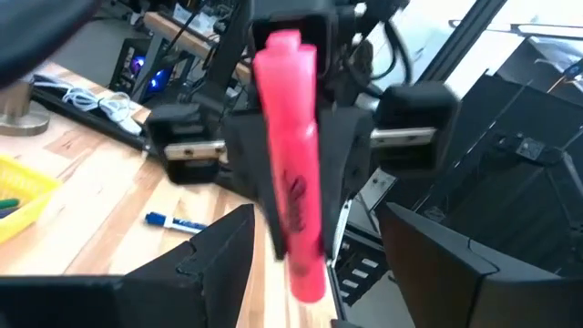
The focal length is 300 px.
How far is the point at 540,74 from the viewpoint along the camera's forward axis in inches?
141.04

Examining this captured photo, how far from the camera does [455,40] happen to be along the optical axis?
0.52 metres

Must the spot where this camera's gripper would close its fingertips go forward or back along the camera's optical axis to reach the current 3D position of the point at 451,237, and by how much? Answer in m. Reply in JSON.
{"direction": "back", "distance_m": 0.032}

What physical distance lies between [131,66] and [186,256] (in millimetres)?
2609

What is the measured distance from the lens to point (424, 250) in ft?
0.26

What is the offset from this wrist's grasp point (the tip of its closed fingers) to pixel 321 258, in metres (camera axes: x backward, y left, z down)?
(-0.021, -0.002, 0.021)

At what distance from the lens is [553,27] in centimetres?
314.1

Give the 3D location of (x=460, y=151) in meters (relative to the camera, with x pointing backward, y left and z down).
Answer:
(-2.487, -1.417, -0.129)

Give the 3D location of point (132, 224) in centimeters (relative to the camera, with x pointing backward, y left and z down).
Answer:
(-43.3, 23.7, 8.5)

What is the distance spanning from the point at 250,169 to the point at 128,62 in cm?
255.0

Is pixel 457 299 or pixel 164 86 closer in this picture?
pixel 457 299

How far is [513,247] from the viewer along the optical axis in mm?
1726

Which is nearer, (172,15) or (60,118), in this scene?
(60,118)

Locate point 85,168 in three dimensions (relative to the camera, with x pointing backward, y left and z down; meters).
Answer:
(-0.470, 0.335, 0.002)

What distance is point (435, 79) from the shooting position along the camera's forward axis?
546 millimetres

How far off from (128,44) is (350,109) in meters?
2.57

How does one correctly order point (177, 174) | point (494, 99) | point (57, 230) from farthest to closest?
point (494, 99), point (57, 230), point (177, 174)

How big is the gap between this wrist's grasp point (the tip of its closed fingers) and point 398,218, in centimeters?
2.9

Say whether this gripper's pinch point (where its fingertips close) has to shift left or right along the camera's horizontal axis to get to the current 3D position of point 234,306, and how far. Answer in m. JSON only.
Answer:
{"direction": "left", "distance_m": 0.027}

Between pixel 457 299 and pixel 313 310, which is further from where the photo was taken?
pixel 313 310

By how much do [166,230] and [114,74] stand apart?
2342 millimetres

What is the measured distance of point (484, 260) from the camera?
0.07 meters

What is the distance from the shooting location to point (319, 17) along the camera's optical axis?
0.499 ft

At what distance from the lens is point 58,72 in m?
0.65

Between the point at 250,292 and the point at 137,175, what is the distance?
0.28 m

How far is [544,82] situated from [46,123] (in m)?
4.72

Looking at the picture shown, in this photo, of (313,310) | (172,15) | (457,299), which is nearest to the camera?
(457,299)
